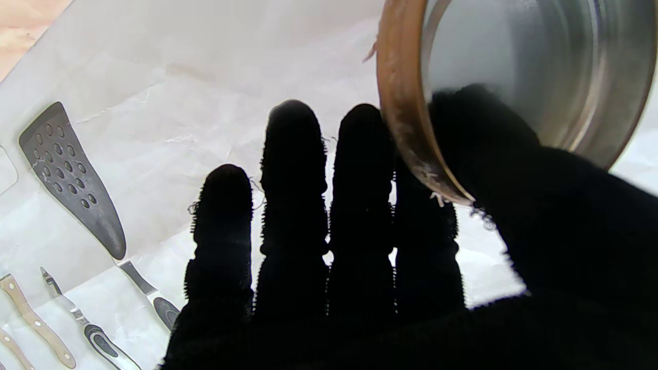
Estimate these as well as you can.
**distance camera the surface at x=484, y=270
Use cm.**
22.8 centimetres.

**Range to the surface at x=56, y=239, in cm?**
The surface at x=56, y=239 sits about 32.7 centimetres away.

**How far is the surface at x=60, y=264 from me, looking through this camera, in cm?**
Its depth is about 33.8 centimetres.

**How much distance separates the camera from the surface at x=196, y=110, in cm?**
The depth is 23.7 centimetres.

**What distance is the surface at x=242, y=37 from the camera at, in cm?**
The depth is 21.8 centimetres.

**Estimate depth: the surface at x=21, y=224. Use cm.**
Somewhere near 33.4 centimetres.

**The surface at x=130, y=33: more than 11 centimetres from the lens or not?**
yes

